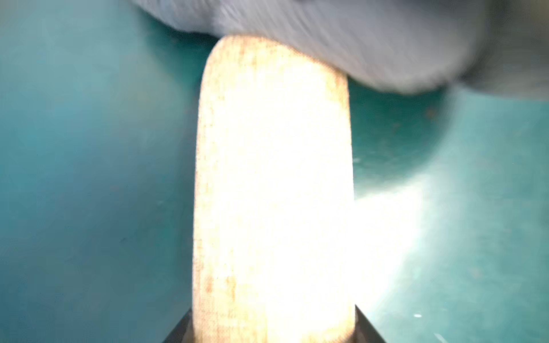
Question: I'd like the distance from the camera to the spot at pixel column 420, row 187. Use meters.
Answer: Approx. 0.105 metres.

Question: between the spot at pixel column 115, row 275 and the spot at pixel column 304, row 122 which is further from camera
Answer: The spot at pixel column 115, row 275.

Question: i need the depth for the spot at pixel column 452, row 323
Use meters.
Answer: Approx. 0.102 metres.

